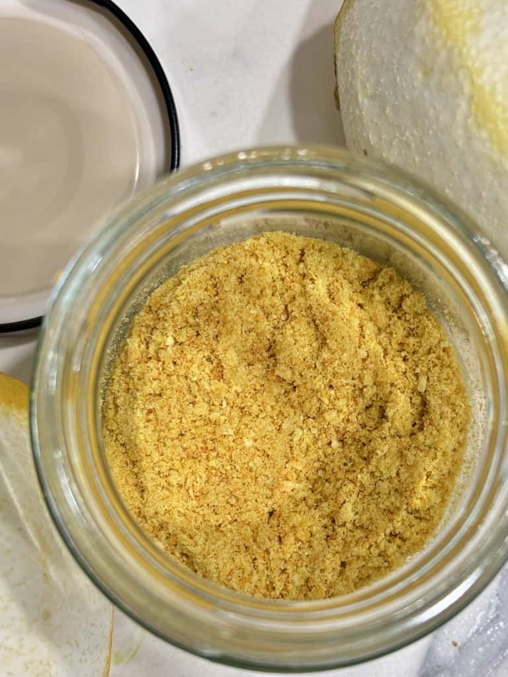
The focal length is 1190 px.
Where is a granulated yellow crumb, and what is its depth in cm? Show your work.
Location: (287, 417)
Edges: (163, 284), (412, 553)
Size in the image = √((412 − 163)² + (553 − 284)²) = 367 px
Physical size ≈ 7.0 cm
Distance from the camera = focal length × physical size ÷ size in the image = 1190 × 7.0 ÷ 367 = 22.7 cm
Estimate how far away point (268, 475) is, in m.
0.225
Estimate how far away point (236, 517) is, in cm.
22.6
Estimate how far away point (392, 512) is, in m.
0.227
